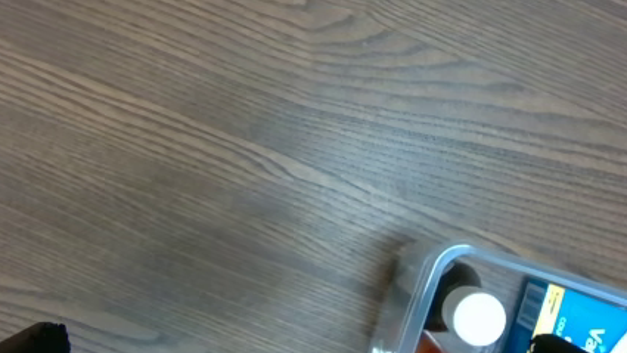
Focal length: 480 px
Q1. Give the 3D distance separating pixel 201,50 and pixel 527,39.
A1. 258 millimeters

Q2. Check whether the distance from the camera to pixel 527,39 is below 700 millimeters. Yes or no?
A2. yes

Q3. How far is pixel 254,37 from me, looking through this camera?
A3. 367 millimeters

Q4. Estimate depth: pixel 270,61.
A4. 368 millimeters

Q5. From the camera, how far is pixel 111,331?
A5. 355 millimeters

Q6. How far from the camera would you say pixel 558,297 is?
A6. 352 millimeters

